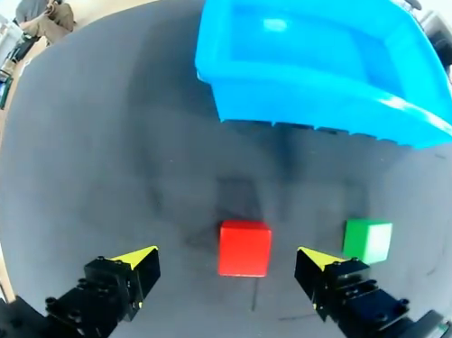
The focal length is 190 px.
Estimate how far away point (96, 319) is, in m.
0.038
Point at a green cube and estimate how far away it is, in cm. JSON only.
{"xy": [367, 239], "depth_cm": 10.0}
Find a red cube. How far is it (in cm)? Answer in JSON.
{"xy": [244, 249], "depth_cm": 10.3}
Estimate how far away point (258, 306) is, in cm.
12.6
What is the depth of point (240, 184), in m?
0.132
